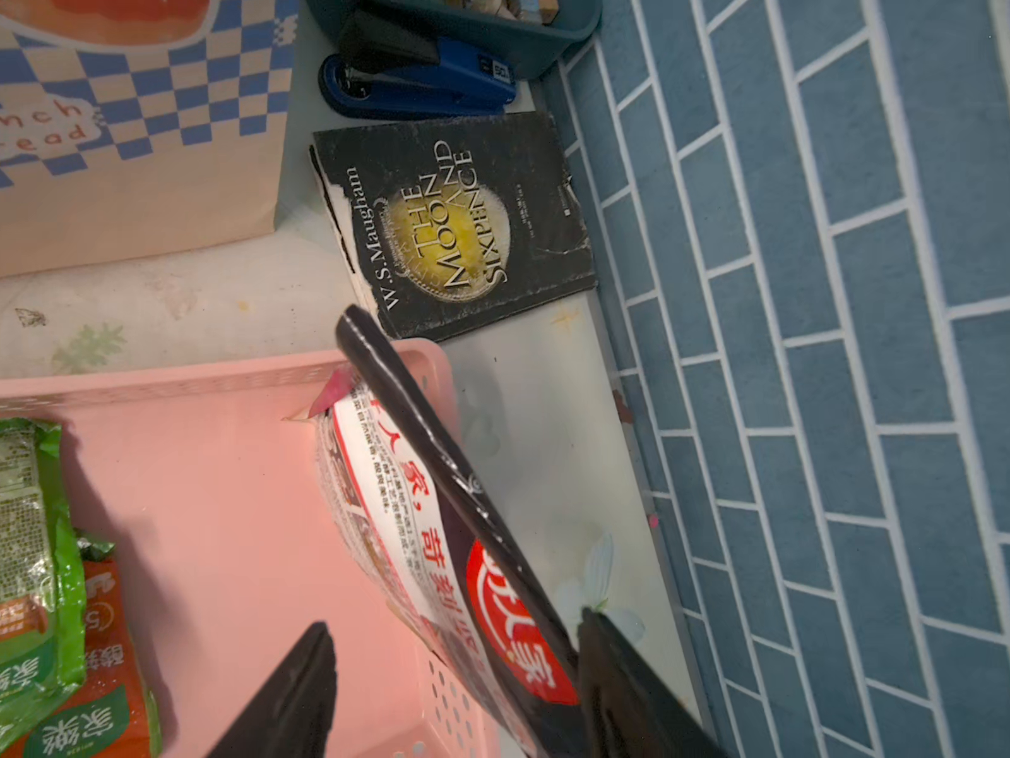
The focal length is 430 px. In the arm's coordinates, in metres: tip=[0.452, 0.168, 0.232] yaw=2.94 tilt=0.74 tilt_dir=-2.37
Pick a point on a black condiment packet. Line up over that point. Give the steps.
Black condiment packet: at (425, 518)
Where the gripper would land: (372, 570)
Gap right in the image ≈ 0.002 m
Gap up in the image ≈ 0.021 m
Image right, in the arm's axes = (cos(yaw), sin(yaw)) = (cos(2.94), sin(2.94)) = (-0.980, 0.200)
Image up, in the arm's axes = (-sin(yaw), cos(yaw)) = (-0.200, -0.980)
Move = gap right × image right + gap up × image up = 0.002 × (-0.980, 0.200) + 0.021 × (-0.200, -0.980) = (-0.006, -0.020) m
Target = tip + move = (0.452, 0.168) + (-0.006, -0.020) = (0.446, 0.148) m
Length of the move = √((-0.006)² + (-0.020)²) = 0.021 m
Lined up already (within 0.02 m)? 0.021 ≥ 0.02, so no
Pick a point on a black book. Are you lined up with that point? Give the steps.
Black book: at (458, 223)
Where the gripper would land: (372, 570)
Gap right in the image ≈ 0.109 m
Gap up in the image ≈ 0.207 m
Image right, in the arm's axes = (cos(yaw), sin(yaw)) = (cos(2.94), sin(2.94)) = (-0.980, 0.200)
Image up, in the arm's axes = (-sin(yaw), cos(yaw)) = (-0.200, -0.980)
Move = gap right × image right + gap up × image up = 0.109 × (-0.980, 0.200) + 0.207 × (-0.200, -0.980) = (-0.148, -0.181) m
Target = tip + move = (0.452, 0.168) + (-0.148, -0.181) = (0.304, -0.013) m
Length of the move = √((-0.148)² + (-0.181)²) = 0.234 m
Lined up (within 0.02 m)? 0.234 ≥ 0.02, so no
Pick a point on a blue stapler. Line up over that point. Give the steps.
Blue stapler: at (419, 85)
Where the gripper would land: (372, 570)
Gap right in the image ≈ 0.064 m
Gap up in the image ≈ 0.290 m
Image right, in the arm's axes = (cos(yaw), sin(yaw)) = (cos(2.94), sin(2.94)) = (-0.980, 0.200)
Image up, in the arm's axes = (-sin(yaw), cos(yaw)) = (-0.200, -0.980)
Move = gap right × image right + gap up × image up = 0.064 × (-0.980, 0.200) + 0.290 × (-0.200, -0.980) = (-0.121, -0.271) m
Target = tip + move = (0.452, 0.168) + (-0.121, -0.271) = (0.331, -0.103) m
Length of the move = √((-0.121)² + (-0.271)²) = 0.297 m
Lined up already (within 0.02 m)? 0.297 ≥ 0.02, so no
